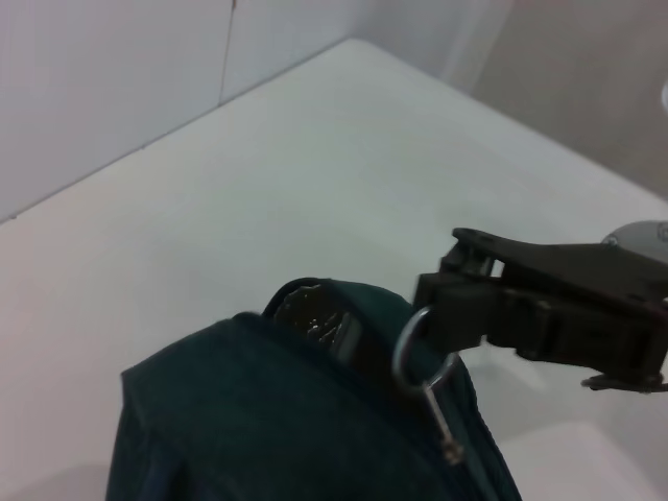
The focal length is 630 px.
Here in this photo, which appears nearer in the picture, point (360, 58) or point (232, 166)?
point (232, 166)

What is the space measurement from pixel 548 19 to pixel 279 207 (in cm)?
98.2

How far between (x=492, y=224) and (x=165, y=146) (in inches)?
12.44

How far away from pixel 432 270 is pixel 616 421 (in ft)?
0.600

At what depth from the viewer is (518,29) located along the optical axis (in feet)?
4.387

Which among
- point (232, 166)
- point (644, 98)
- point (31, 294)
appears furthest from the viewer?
point (644, 98)

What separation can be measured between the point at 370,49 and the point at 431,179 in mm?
232

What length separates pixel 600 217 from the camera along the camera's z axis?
0.679m

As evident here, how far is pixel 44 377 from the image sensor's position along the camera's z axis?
15.69 inches

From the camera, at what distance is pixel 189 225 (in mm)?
511

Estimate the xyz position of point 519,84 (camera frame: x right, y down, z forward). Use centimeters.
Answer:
(40.8, -36.0, 136.3)

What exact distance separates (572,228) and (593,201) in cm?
6.5

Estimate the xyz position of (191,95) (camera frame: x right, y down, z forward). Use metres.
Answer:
(-0.120, -0.139, 0.564)

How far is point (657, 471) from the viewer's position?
46.8 centimetres

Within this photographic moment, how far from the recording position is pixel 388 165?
0.641 m

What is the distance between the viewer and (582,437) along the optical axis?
0.473 metres

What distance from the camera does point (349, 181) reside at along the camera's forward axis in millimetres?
606

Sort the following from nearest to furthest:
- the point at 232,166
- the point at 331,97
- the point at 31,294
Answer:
the point at 31,294 < the point at 232,166 < the point at 331,97

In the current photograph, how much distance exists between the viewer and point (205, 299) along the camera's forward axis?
467mm

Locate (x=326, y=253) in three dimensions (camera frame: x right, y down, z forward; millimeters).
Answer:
(-1, 0, 533)

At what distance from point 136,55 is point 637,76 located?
105.5 cm

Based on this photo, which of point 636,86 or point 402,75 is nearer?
point 402,75

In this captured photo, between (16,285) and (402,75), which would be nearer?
(16,285)
